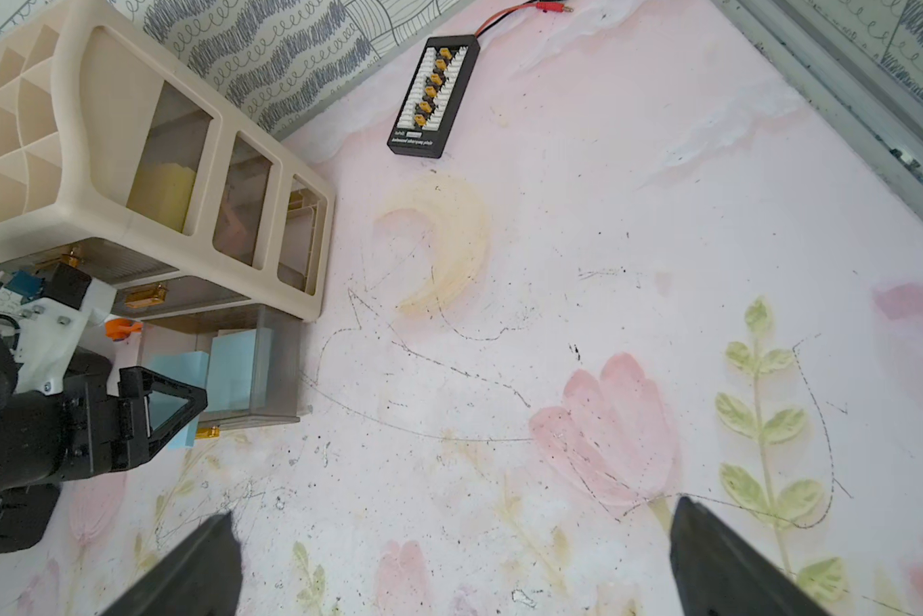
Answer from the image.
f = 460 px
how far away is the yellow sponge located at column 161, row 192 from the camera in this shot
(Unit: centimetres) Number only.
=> 36
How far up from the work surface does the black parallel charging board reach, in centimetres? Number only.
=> 2
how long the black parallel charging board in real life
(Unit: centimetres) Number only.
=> 15
